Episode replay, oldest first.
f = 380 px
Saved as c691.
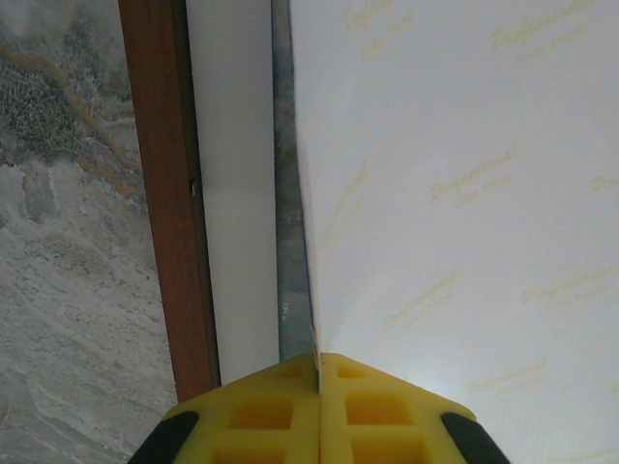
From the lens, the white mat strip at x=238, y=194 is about 14 centimetres away.
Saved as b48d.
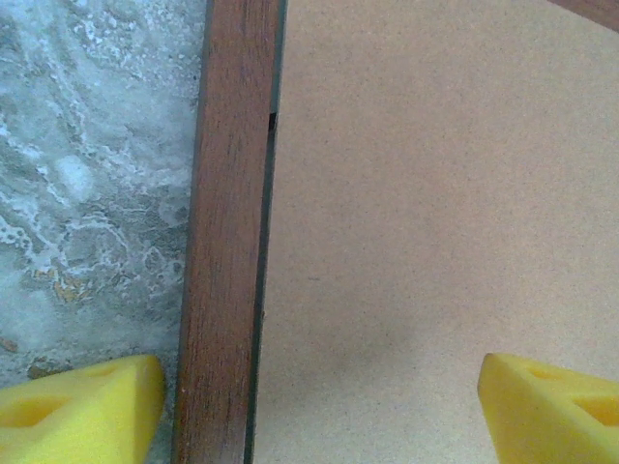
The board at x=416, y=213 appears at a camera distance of 12 centimetres.
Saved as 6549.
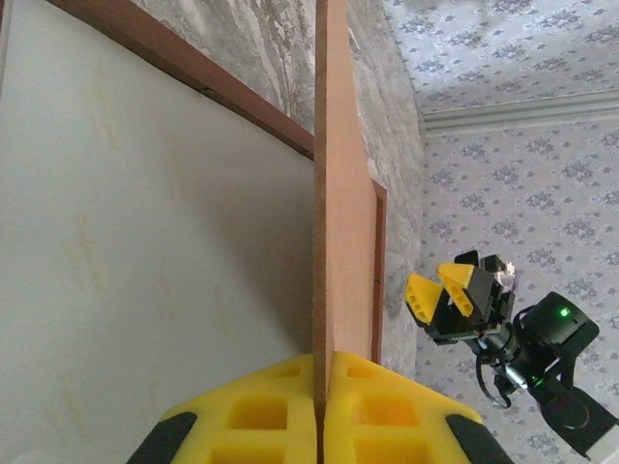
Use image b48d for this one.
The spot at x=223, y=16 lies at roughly 9 centimetres from the camera.
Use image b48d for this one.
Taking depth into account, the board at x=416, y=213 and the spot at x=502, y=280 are 4 centimetres apart.
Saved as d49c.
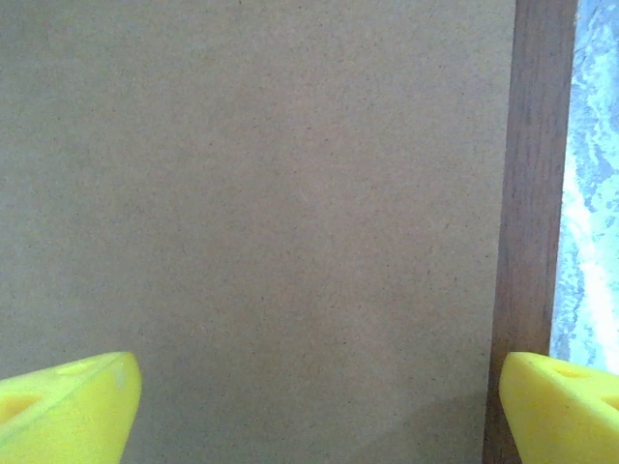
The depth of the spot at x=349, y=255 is 11 centimetres.
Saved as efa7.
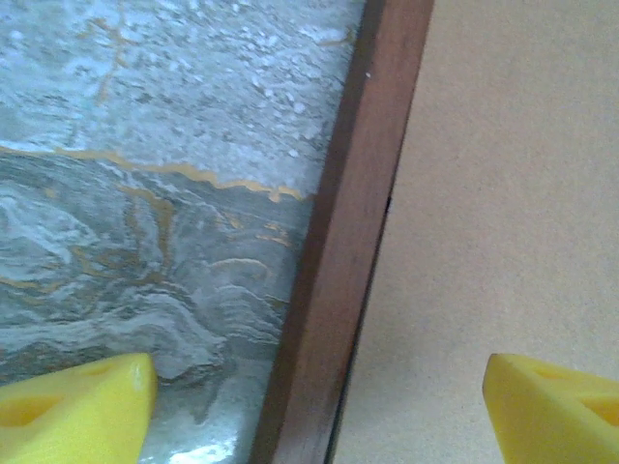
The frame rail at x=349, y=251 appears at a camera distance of 10 centimetres.
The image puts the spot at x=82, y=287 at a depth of 9 centimetres.
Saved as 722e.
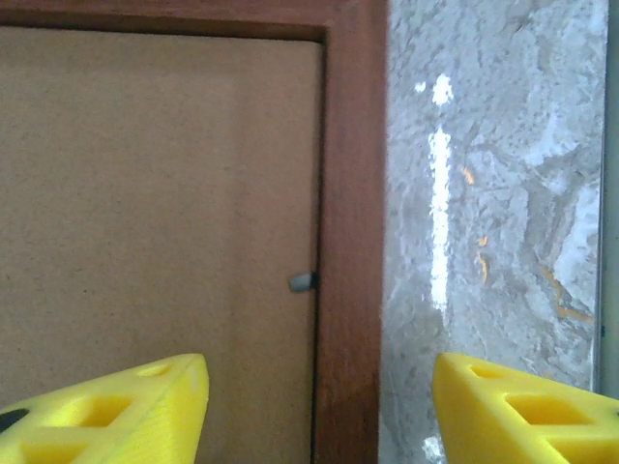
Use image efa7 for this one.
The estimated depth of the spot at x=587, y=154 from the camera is 15 centimetres.
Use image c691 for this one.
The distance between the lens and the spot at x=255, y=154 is 13 centimetres.
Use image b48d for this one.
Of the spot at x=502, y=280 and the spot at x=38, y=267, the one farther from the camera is the spot at x=502, y=280.
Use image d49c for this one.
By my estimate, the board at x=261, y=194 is 11 centimetres from the camera.
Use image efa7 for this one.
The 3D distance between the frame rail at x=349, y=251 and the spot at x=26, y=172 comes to 8 centimetres.
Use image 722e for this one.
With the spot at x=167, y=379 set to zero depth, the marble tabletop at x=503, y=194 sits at 3 centimetres.
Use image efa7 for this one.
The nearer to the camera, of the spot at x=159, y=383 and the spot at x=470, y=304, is the spot at x=159, y=383.
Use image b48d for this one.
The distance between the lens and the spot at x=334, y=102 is 11 centimetres.
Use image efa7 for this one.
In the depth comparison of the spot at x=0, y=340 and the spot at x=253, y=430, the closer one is the spot at x=0, y=340.
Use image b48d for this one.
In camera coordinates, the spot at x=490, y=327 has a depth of 14 centimetres.
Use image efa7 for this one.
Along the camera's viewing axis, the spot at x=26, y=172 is 9 centimetres out.
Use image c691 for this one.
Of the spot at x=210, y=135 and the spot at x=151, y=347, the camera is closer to the spot at x=210, y=135.
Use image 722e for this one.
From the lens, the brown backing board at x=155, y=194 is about 10 centimetres away.
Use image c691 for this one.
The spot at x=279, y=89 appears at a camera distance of 12 centimetres.
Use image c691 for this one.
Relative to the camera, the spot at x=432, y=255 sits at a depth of 14 centimetres.
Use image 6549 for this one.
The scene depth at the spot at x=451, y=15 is 56 centimetres.
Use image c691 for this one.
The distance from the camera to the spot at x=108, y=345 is 16 centimetres.
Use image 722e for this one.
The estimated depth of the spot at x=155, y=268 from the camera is 10 centimetres.
